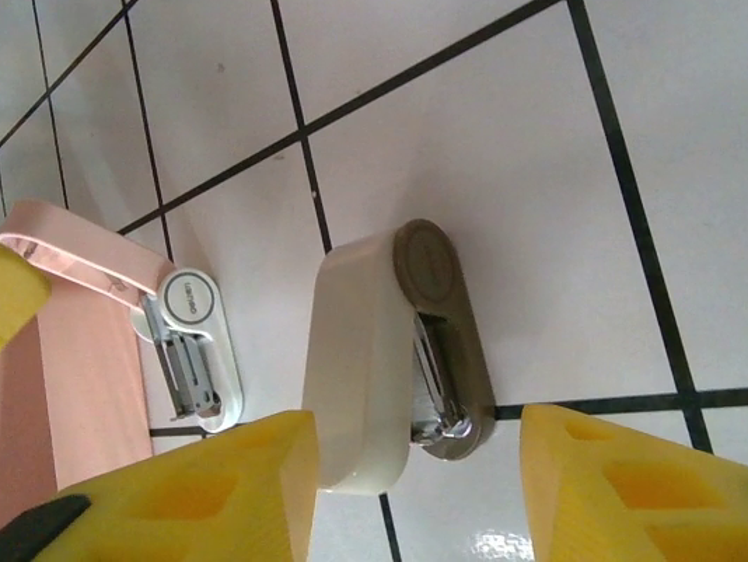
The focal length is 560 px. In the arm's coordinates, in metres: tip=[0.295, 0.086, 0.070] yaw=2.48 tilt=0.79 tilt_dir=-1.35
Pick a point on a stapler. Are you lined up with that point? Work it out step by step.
Stapler: at (378, 366)
Going straight down, the gripper lands at: (560, 365)
Error right in the picture ≈ -0.027 m
Error up in the picture ≈ 0.003 m
Picture right, in the arm's axes = (cos(yaw), sin(yaw)) = (cos(2.48), sin(2.48)) = (-0.789, 0.614)
Picture up, in the arm's axes = (-sin(yaw), cos(yaw)) = (-0.614, -0.789)
Move = error right × picture right + error up × picture up = -0.027 × (-0.789, 0.614) + 0.003 × (-0.614, -0.789) = (0.019, -0.019) m
New position = tip + move = (0.295, 0.086) + (0.019, -0.019) = (0.314, 0.067) m
Distance to move = √(0.019² + (-0.019)²) = 0.027 m
Lined up (within 0.02 m)? 0.027 ≥ 0.02, so no
